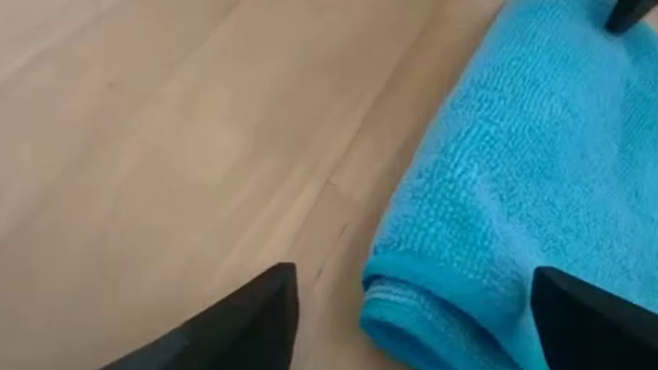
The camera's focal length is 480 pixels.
left or right of the jaws: the teal cloth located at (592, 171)
Use a full sentence.
In the photo, the teal cloth is found to the right of the gripper.
How far forward is the teal cloth, measured from the fingertips along where the gripper points? Use a full sentence.
In the pointing direction, the distance still to close between the jaws and the teal cloth is 4.4 cm.
How far above or below the gripper's pointing line does the teal cloth sit in the in-hand camera? Use a full sentence.
From the hand camera's perspective, the teal cloth is offset from the gripper centerline by 1.8 cm up.
